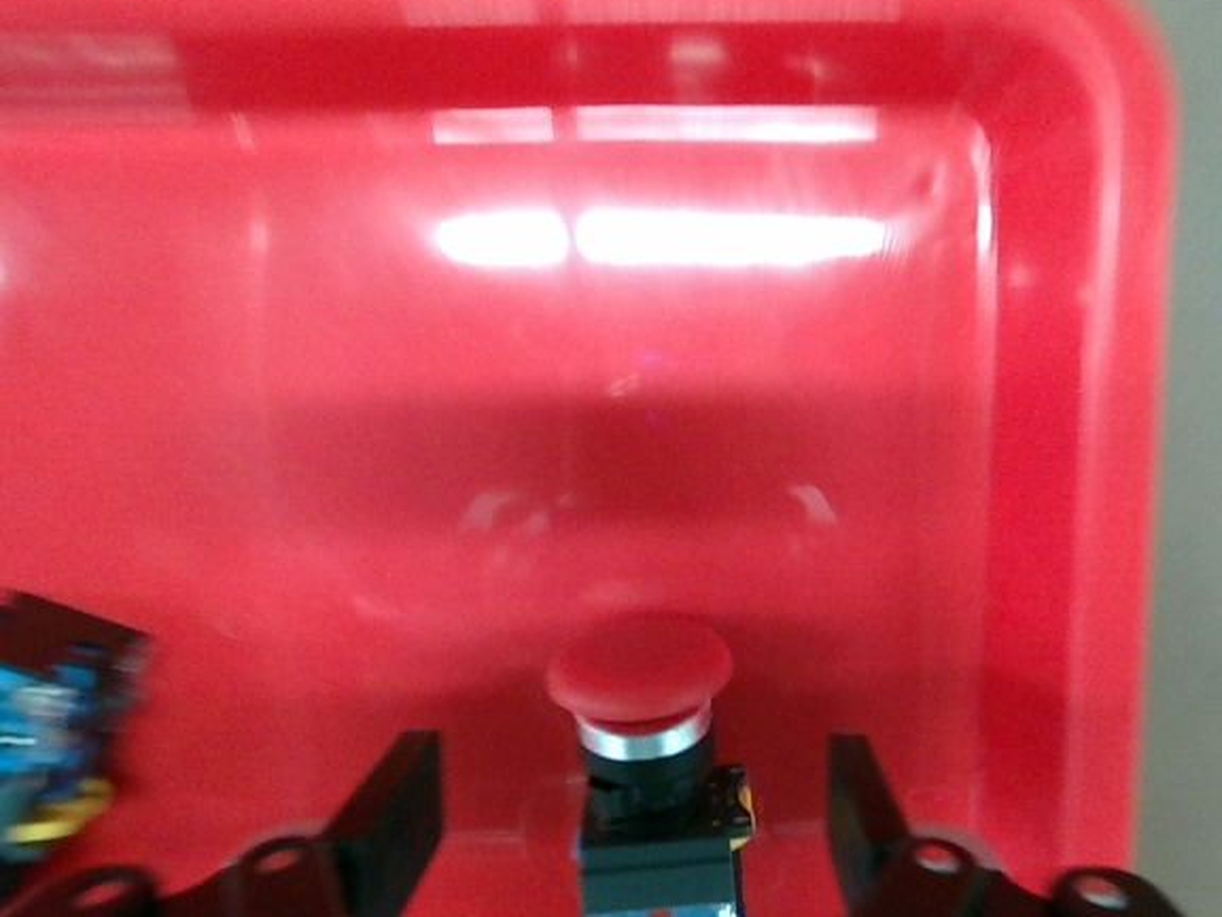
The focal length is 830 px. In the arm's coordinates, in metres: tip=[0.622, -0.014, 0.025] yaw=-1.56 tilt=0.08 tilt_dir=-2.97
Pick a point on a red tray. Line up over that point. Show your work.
Red tray: at (469, 304)
Where the gripper would land: (633, 763)
Offset right in the picture ≈ -0.035 m
Offset up in the picture ≈ 0.092 m
Picture right, in the arm's axes = (cos(yaw), sin(yaw)) = (cos(-1.56), sin(-1.56)) = (0.011, -1.000)
Picture up, in the arm's axes = (-sin(yaw), cos(yaw)) = (1.000, 0.011)
Move = offset right × picture right + offset up × picture up = -0.035 × (0.011, -1.000) + 0.092 × (1.000, 0.011) = (0.092, 0.036) m
Target = tip + move = (0.622, -0.014) + (0.092, 0.036) = (0.714, 0.022) m
Length of the move = √(0.092² + 0.036²) = 0.099 m
Lined up to begin with (within 0.02 m)? 0.099 ≥ 0.02, so no
